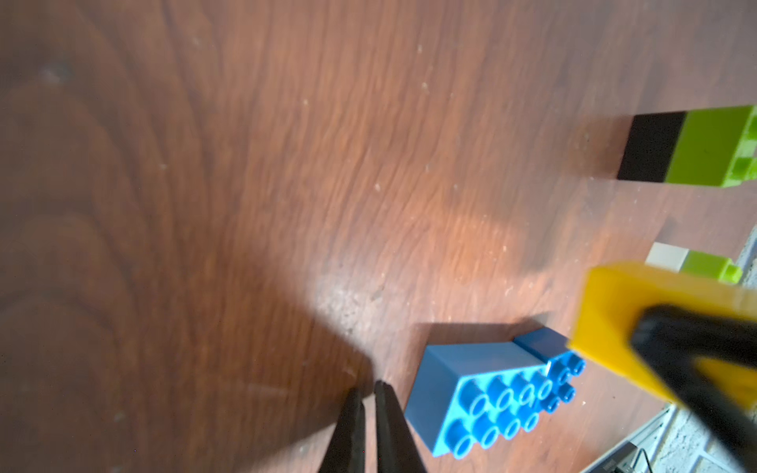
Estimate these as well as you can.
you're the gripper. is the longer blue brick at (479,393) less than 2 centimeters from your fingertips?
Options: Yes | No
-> No
